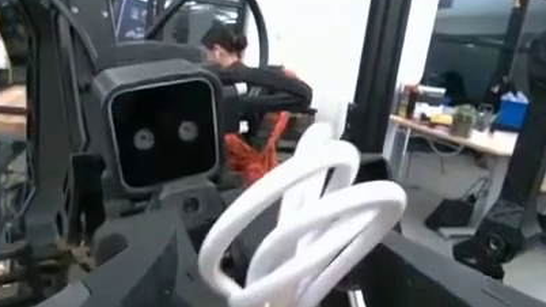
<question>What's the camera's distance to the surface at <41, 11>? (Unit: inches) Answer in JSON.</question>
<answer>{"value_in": 13.6}</answer>
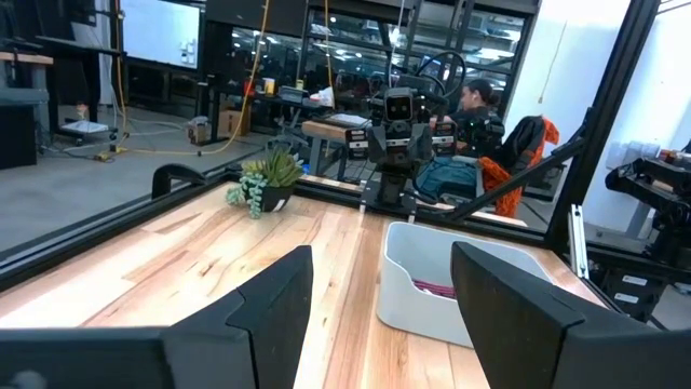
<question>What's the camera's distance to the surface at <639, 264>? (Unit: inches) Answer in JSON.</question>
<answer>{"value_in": 27.9}</answer>
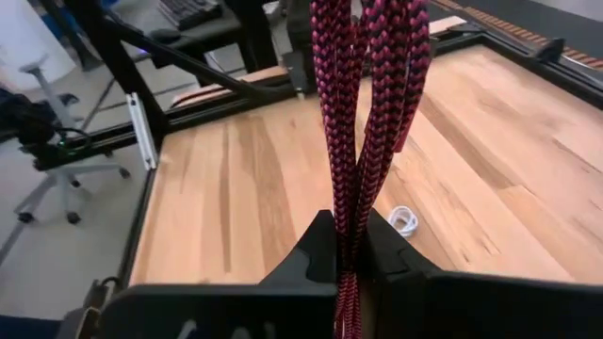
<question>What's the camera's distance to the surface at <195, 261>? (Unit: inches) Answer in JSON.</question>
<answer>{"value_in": 16.5}</answer>
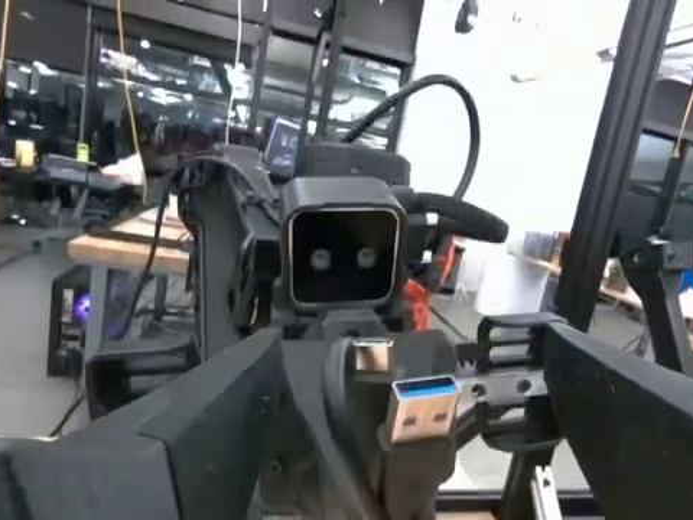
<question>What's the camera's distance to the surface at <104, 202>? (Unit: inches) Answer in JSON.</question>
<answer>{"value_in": 139.5}</answer>
